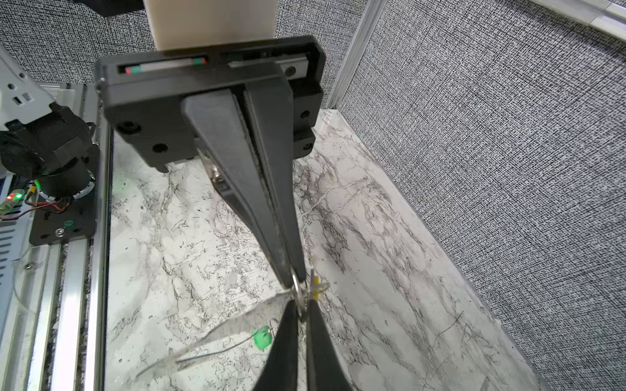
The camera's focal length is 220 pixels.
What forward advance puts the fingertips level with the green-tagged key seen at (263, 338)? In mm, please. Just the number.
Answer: 146
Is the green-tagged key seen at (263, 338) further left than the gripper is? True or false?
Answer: true
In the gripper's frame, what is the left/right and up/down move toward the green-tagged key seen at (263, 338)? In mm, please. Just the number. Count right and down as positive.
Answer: -60, 265
